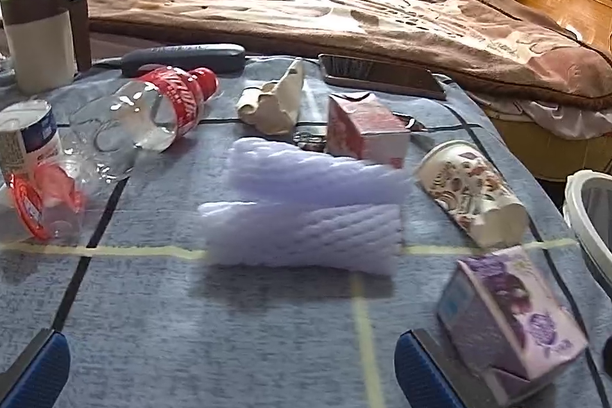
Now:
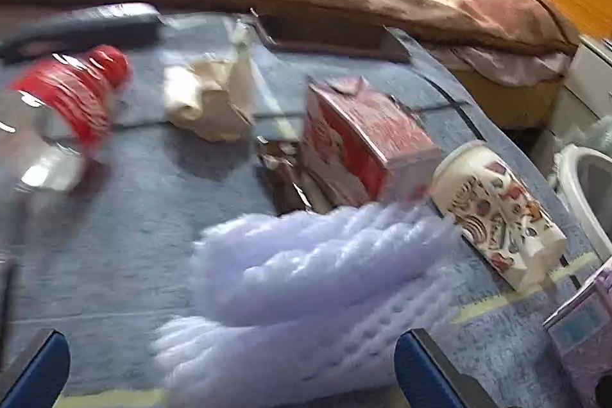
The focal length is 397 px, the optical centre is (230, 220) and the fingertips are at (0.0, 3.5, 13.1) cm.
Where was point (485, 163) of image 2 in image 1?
[461, 152]
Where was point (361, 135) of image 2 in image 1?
[352, 120]
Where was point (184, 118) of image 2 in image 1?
[246, 113]
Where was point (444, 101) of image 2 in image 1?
[457, 123]
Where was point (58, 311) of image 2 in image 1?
[145, 207]
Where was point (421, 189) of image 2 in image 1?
[397, 161]
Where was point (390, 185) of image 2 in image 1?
[367, 150]
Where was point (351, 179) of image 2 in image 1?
[350, 153]
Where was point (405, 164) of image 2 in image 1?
[376, 136]
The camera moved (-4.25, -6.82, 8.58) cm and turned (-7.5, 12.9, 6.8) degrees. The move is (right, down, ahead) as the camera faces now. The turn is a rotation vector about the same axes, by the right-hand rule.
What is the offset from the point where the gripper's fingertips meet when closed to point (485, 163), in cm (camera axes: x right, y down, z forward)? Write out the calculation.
Same point in image 1: (461, 152)
Lens distortion: noticeable, but triangulation still works here
Without the rotation = (461, 152) rotated by (7.5, -12.9, -6.8) degrees = (348, 86)
Parallax in x = 348 - 485 = -137 px
Pixels from centre = 348 - 230 = 118 px
Depth = (focal length · move right - pixels from centre · move ahead) / parallax = (397 · (-4.25) - 118 · 8.58) / (-137) = (-1687.25 - 1012.44) / (-137) = -2699.69 / (-137) = 19.7 cm
Right of the camera ≈ 15.1 cm
Down from the camera ≈ -3.4 cm
From the fingertips = (right, down, depth) - fingertips = (15.1, -3.4, 19.7) - (0.0, 3.5, 13.1) = (15.1, -6.9, 6.6) cm
Is that point where the fingertips would close? no
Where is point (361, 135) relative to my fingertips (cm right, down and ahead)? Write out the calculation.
Same point in image 1: (352, 120)
Lens distortion: small
Without the rotation = (352, 120) rotated by (7.5, -12.9, -6.8) degrees = (247, 59)
Parallax in x = 247 - 361 = -114 px
Pixels from centre = 247 - 230 = 17 px
Depth = (focal length · move right - pixels from centre · move ahead) / parallax = (397 · (-4.25) - 17 · 8.58) / (-114) = (-1687.25 - 145.86) / (-114) = -1833.11 / (-114) = 16.1 cm
Right of the camera ≈ 5.6 cm
Down from the camera ≈ -3.6 cm
From the fingertips = (right, down, depth) - fingertips = (5.6, -3.6, 16.1) - (0.0, 3.5, 13.1) = (5.6, -7.1, 3.0) cm
Is that point where the fingertips would close? no
